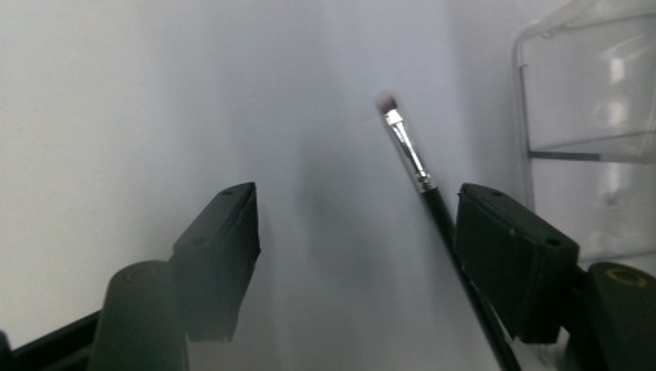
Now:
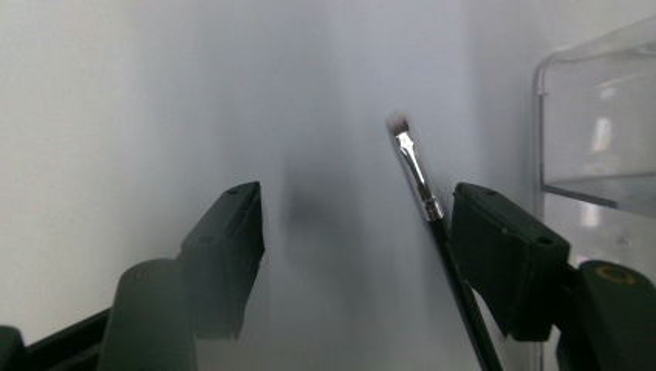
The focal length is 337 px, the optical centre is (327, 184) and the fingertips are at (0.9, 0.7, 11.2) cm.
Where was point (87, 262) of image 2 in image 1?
[100, 257]
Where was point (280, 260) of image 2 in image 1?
[287, 251]
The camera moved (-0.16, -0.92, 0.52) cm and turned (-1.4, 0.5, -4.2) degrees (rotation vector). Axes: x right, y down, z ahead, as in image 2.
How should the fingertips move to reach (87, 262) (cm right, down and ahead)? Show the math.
In image 1: (100, 257)
Lens distortion: small
Without the rotation = (100, 257) rotated by (1.4, -0.5, 4.2) degrees = (92, 232)
Disparity in y = 232 − 262 = -30 px
Pixels from centre = 232 − 184 = 48 px
Depth = (focal length × move down − pixels from centre × move ahead) ÷ disparity = (337 × (-0.92) − 48 × 0.52) ÷ (-30) = (-310.04 − 24.96) ÷ (-30) = -335 ÷ (-30) = 11.2 cm
Right of the camera = (x − centre x) × depth ÷ focal length = (87 − 327) × 11.2 ÷ 337 = -8.0 cm
Down from the camera = (y − centre y) × depth ÷ focal length = (262 − 184) × 11.2 ÷ 337 = 2.6 cm
From the fingertips = (right, down, depth) − fingertips = (-8.0, 2.6, 11.2) − (0.9, 0.7, 11.2) = (-8.9, 1.9, 0.0) cm
Is that point where the fingertips would close? no
